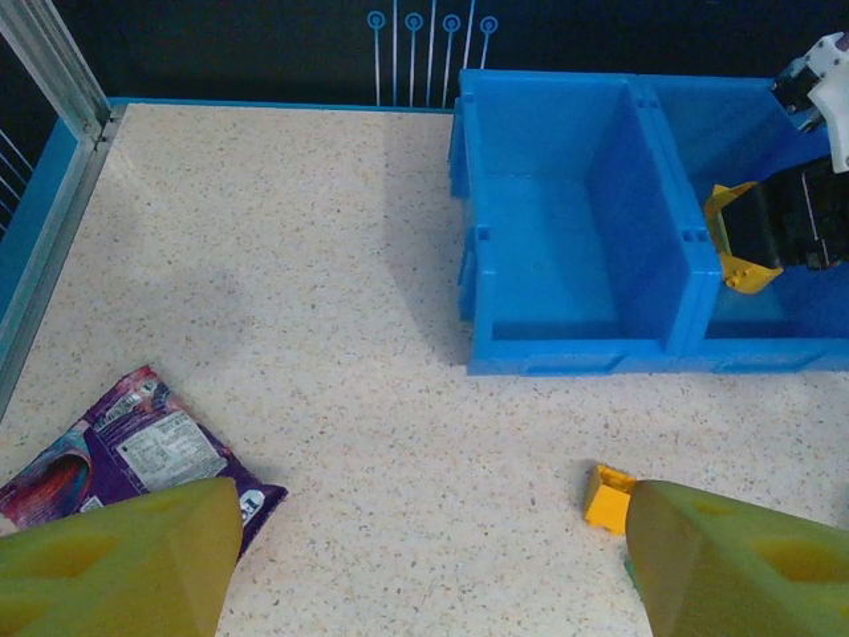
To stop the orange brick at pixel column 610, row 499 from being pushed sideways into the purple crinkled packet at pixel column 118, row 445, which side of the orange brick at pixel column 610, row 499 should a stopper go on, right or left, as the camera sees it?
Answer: left
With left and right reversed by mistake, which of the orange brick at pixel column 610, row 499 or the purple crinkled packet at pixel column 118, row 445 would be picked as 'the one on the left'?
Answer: the orange brick
